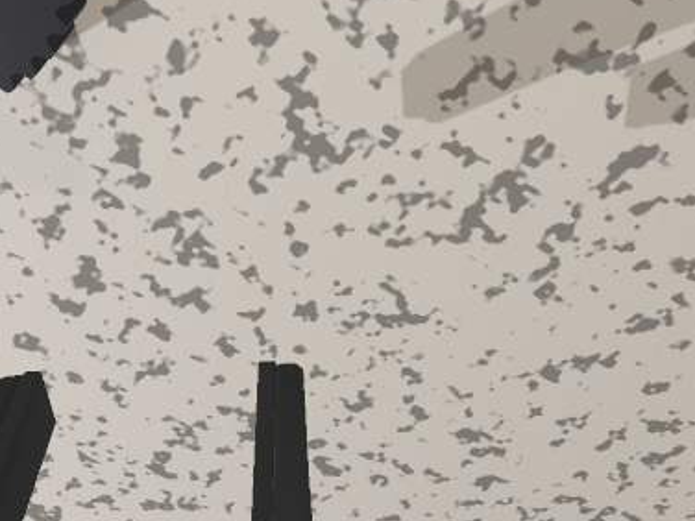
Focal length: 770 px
Of point (x=542, y=63) and point (x=309, y=287), which is a longer way from the camera?
Answer: Point (x=309, y=287).
From where the camera is, is point (x=8, y=50) the more distant one compared to point (x=492, y=329)? Answer yes or no.
Answer: No.
How far is point (x=557, y=230) located from point (x=542, y=63)?
Answer: 1.2 inches.
Looking at this photo, what's the depth of point (x=259, y=233)?
Answer: 5.1 inches.
